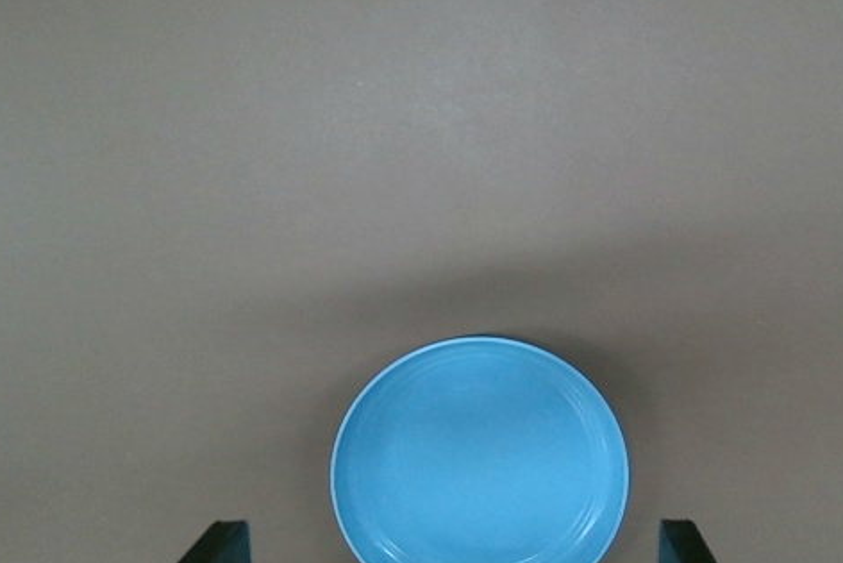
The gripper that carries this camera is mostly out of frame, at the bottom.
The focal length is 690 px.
### What forward advance puts the fingertips level with the blue plate located at (479, 476)?
[1] 31cm
[2] 60cm
[3] 237cm
[4] 120cm
[1]

### Is the blue plate located at (479, 476) on the gripper's line, within 4cm?
[1] No
[2] Yes
[1]

